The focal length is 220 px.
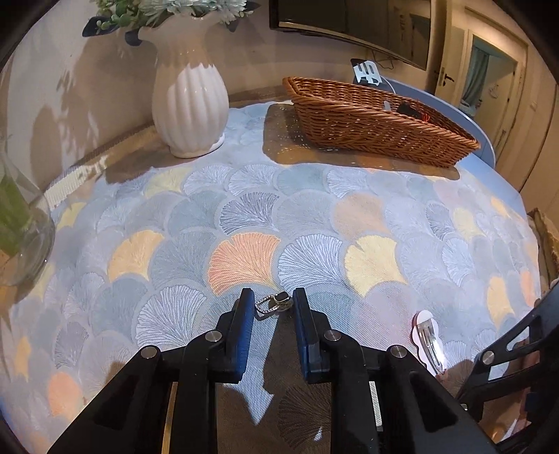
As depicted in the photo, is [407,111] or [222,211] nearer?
[222,211]

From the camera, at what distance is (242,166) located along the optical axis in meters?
0.22

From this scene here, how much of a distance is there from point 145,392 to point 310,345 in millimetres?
62

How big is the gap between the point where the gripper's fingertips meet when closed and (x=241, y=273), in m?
0.03

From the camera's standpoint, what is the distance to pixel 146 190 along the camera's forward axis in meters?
0.20

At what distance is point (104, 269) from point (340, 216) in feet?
0.68

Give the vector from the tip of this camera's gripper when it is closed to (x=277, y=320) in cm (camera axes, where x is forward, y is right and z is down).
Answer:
(-0.9, 0.2, 1.3)

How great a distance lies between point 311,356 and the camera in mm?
70

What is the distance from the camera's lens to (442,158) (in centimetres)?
22.3

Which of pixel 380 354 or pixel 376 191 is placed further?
pixel 376 191

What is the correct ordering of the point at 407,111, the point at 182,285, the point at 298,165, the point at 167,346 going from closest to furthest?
the point at 167,346 → the point at 182,285 → the point at 298,165 → the point at 407,111

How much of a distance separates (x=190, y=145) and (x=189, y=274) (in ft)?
0.51

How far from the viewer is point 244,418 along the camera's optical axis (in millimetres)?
85

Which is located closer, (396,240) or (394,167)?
(396,240)

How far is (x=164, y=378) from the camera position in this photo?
0.06 metres

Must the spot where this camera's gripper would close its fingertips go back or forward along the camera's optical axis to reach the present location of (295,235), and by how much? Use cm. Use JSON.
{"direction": "forward", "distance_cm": 3.0}

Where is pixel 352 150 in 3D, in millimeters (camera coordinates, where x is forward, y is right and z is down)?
(241, 97, -110)

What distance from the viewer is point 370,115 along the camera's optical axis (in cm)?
17.3

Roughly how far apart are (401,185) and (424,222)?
0.176 ft

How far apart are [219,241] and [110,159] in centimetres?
22.8

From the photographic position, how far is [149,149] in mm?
246

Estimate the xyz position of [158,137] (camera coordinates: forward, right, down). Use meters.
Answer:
(0.254, -0.170, -0.147)

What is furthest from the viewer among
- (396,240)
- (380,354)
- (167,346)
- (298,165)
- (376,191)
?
(298,165)

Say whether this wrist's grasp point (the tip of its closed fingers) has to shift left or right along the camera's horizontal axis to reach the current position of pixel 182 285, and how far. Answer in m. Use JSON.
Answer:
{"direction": "left", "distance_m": 0.062}

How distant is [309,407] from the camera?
89 millimetres

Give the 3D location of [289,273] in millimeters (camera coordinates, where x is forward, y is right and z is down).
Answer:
(142, 9, 23)

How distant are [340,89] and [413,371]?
15.52 inches
